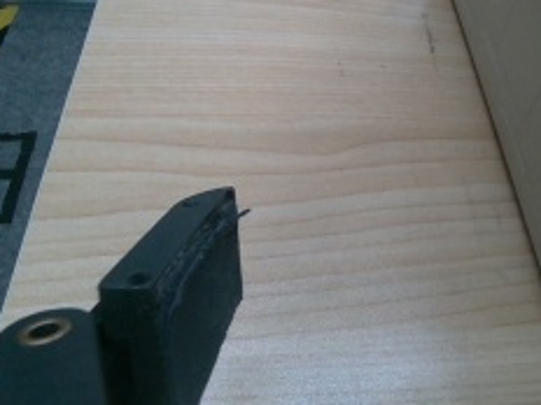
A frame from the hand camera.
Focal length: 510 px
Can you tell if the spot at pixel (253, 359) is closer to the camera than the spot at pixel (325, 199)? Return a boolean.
true
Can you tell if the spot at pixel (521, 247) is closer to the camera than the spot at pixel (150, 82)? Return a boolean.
true
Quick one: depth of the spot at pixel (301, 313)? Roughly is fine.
approx. 15cm
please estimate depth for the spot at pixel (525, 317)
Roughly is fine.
approx. 15cm
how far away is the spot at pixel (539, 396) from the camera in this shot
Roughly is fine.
approx. 14cm
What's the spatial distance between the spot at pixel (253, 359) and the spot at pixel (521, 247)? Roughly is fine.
approx. 10cm
